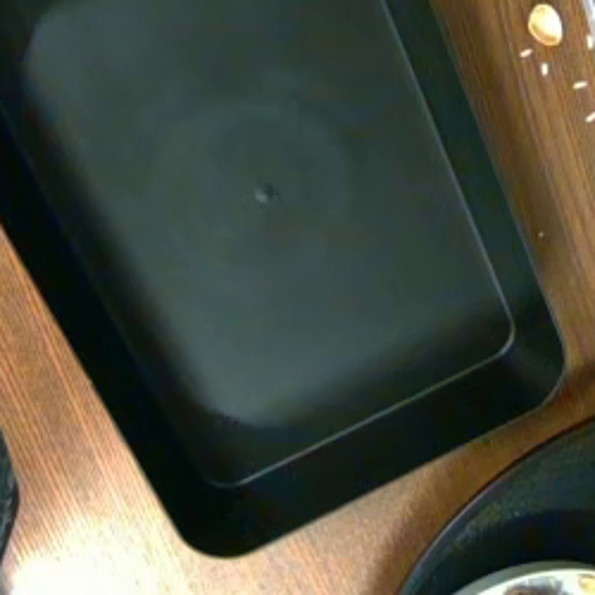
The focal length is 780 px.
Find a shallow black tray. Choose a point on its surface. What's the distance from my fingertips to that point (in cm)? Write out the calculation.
Where the fingertips would meet: pixel (387, 461), depth ≈ 9.5 cm
Shallow black tray: pixel (172, 44), depth ≈ 32.8 cm
Ahead = object depth − fingertip depth = 32.8 − 9.5 = 23.3 cm
Right of the fingertips ≈ -9.4 cm
Down from the fingertips ≈ -9.5 cm
Total distance = √(ahead² + right² + down²) = √(23.3² + (-9.4)² + (-9.5)²) = 26.9 cm
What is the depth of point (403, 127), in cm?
35.6
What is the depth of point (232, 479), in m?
0.368
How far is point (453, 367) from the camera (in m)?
0.383
